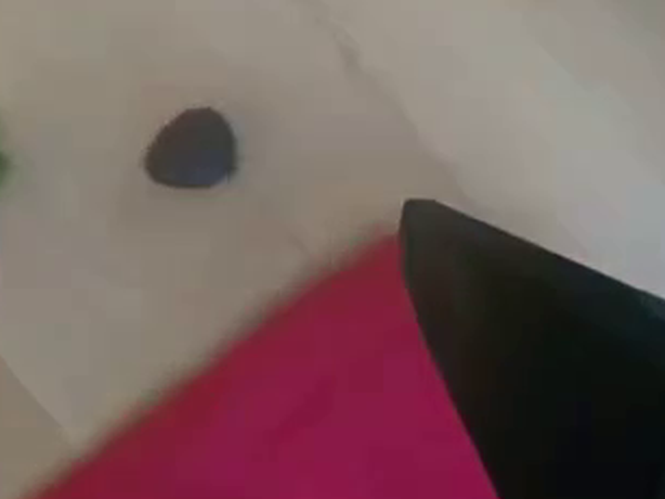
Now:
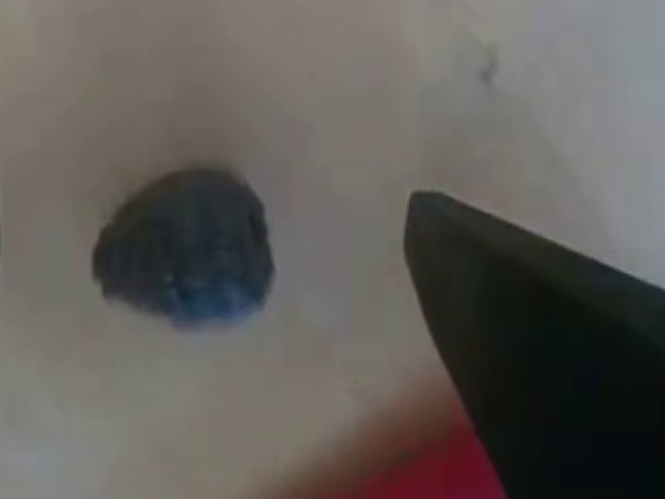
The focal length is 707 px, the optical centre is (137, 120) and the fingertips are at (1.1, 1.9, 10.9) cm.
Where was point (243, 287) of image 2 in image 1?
[221, 161]
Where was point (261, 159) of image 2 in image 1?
[228, 102]
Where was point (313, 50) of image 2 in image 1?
[255, 49]
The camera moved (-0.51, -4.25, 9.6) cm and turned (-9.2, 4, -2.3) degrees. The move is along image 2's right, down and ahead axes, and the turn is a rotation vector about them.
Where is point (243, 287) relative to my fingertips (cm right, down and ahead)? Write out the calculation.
In image 1: (221, 161)
Lens distortion: small
Corrected for the turn = (221, 161) rotated by (9.2, -4, 2.3) degrees = (172, 50)
Shift in y = 50 - 287 = -237 px
Pixels from centre = 50 - 120 = -70 px
Depth = (focal length · move down - pixels from centre · move ahead) / shift = (707 · (-4.25) - (-70) · 9.6) / (-237) = (-3004.75 - (-672)) / (-237) = -2332.75 / (-237) = 9.8 cm
Right of the camera = (x - centre x) · depth / focal length = (243 - 137) · 9.8 / 707 = 1.5 cm
Down from the camera = (y - centre y) · depth / focal length = (287 - 120) · 9.8 / 707 = 2.3 cm
From the fingertips = (right, down, depth) - fingertips = (1.5, 2.3, 9.8) - (1.1, 1.9, 10.9) = (0.4, 0.4, -1.1) cm
Between the fingers? yes
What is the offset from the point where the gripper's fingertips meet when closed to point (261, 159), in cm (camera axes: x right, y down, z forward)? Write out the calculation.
In image 1: (228, 102)
Lens distortion: small
Corrected for the turn = (228, 102) rotated by (9.2, -4, 2.3) degrees = (182, -10)
Shift in y = -10 - 159 = -169 px
Pixels from centre = -10 - 120 = -130 px
Depth = (focal length · move down - pixels from centre · move ahead) / shift = (707 · (-4.25) - (-130) · 9.6) / (-169) = (-3004.75 - (-1248)) / (-169) = -1756.75 / (-169) = 10.4 cm
Right of the camera = (x - centre x) · depth / focal length = (261 - 137) · 10.4 / 707 = 1.8 cm
Down from the camera = (y - centre y) · depth / focal length = (159 - 120) · 10.4 / 707 = 0.6 cm
From the fingertips = (right, down, depth) - fingertips = (1.8, 0.6, 10.4) - (1.1, 1.9, 10.9) = (0.7, -1.3, -0.5) cm
Between the fingers? maybe
